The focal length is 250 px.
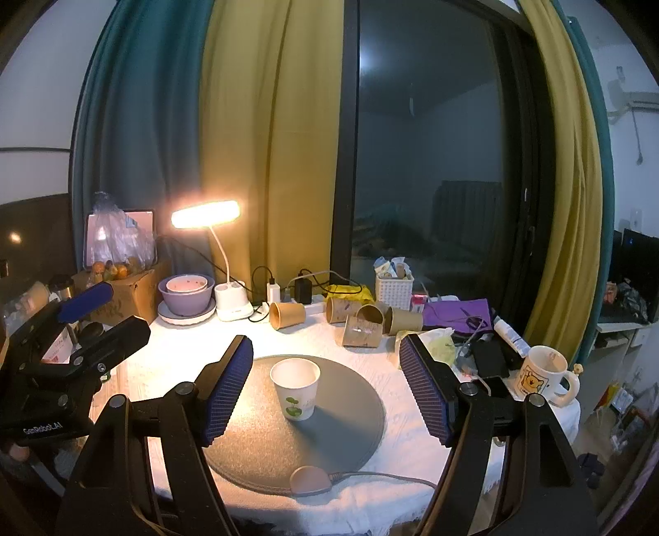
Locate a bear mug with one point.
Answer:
[544, 373]

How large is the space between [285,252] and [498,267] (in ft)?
3.209

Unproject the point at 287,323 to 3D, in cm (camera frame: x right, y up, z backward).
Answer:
(-9.8, -13.5, -61.4)

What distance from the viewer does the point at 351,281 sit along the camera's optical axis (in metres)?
0.772

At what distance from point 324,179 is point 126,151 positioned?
24.15 inches

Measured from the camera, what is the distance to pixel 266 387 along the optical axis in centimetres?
41.3

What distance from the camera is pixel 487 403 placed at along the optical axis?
2.41 inches

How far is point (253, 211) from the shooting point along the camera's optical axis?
64.7 centimetres

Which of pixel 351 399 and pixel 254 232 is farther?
pixel 254 232

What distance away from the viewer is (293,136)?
57.5 centimetres

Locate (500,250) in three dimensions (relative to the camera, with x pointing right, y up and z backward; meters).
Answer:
(0.812, 0.090, -0.984)

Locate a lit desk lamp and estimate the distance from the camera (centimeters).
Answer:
[206, 215], 49.7 centimeters

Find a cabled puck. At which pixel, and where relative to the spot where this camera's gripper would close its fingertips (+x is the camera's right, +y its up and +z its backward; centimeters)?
[310, 480], offset (-2.1, -22.3, -10.1)

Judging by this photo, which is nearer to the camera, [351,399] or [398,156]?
[351,399]

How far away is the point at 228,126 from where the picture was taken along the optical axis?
0.527 meters

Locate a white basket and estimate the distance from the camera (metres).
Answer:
(394,289), 0.667 metres

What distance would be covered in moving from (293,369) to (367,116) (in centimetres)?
74.4

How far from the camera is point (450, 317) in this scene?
60.8 centimetres

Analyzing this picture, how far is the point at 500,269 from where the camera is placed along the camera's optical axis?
3.259 ft

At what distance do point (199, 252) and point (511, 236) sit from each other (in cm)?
123.4

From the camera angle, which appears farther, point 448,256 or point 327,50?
point 448,256
